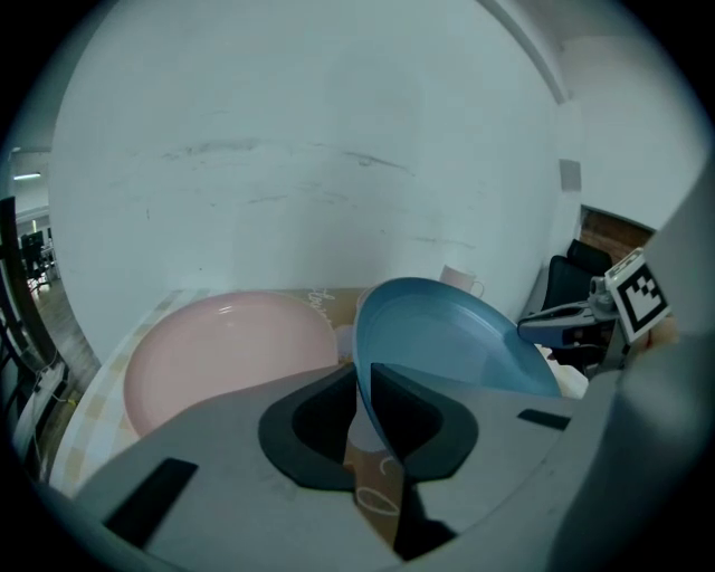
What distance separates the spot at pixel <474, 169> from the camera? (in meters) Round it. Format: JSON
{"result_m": 0.37}
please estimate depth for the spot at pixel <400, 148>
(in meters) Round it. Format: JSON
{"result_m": 0.30}
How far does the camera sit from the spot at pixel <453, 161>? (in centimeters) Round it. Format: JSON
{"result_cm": 34}
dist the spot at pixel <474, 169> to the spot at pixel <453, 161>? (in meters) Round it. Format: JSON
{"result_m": 0.09}
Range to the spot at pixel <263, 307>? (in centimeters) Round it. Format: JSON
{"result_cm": 24}
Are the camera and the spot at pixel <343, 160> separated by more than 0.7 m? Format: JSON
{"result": false}
